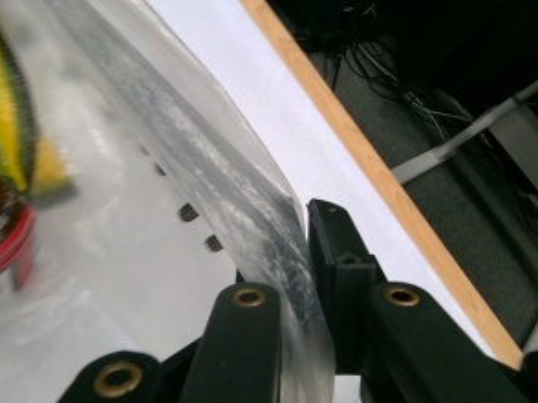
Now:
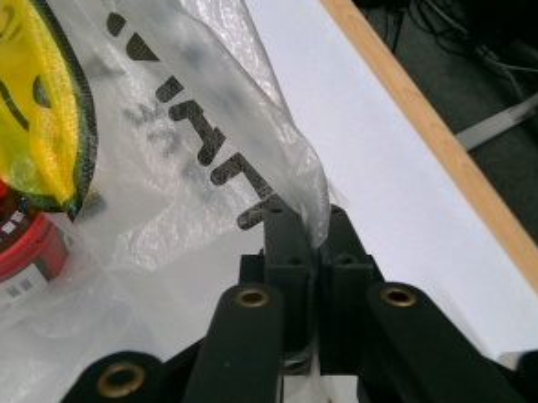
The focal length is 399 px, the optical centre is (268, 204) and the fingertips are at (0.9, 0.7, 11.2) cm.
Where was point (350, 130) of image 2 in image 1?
[299, 158]
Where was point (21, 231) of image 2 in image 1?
[2, 237]
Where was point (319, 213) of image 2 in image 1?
[299, 215]
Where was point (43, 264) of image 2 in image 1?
[15, 271]
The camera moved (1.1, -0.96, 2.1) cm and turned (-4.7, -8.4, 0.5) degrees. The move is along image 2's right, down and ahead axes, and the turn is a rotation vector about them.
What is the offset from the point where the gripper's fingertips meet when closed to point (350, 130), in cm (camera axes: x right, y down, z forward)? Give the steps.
Match in image 1: (299, 158)
Lens distortion: small
Corrected for the turn = (299, 158) rotated by (4.7, 8.4, -0.5) degrees = (359, 122)
Parallax in x = 359 - 350 = 9 px, too small to triangulate
Depth ≈ 30.9 cm
Right of the camera = (x - centre x) × depth / focal length = (350 - 268) × 30.9 / 399 = 6.4 cm
Down from the camera = (y - centre y) × depth / focal length = (130 - 204) × 30.9 / 399 = -5.7 cm
From the fingertips = (right, down, depth) - fingertips = (6.4, -5.7, 30.9) - (0.9, 0.7, 11.2) = (5.5, -6.4, 19.7) cm
Is that point where the fingertips would close? no
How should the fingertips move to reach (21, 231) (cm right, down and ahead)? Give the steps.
Match in image 1: (2, 237)
Lens distortion: small
Corrected for the turn = (2, 237) rotated by (4.7, 8.4, -0.5) degrees = (80, 205)
Parallax in x = 80 - 21 = 59 px
Pixels from centre = 80 - 268 = -188 px
Depth = (focal length × move right - pixels from centre × move ahead) / parallax = (399 × 1.1 - (-188) × 2.1) / 59 = (438.9 - (-394.8)) / 59 = 833.7 / 59 = 14.1 cm
Right of the camera = (x - centre x) × depth / focal length = (21 - 268) × 14.1 / 399 = -8.7 cm
Down from the camera = (y - centre y) × depth / focal length = (231 - 204) × 14.1 / 399 = 1.0 cm
From the fingertips = (right, down, depth) - fingertips = (-8.7, 1.0, 14.1) - (0.9, 0.7, 11.2) = (-9.6, 0.3, 2.9) cm
Is that point where the fingertips would close? no
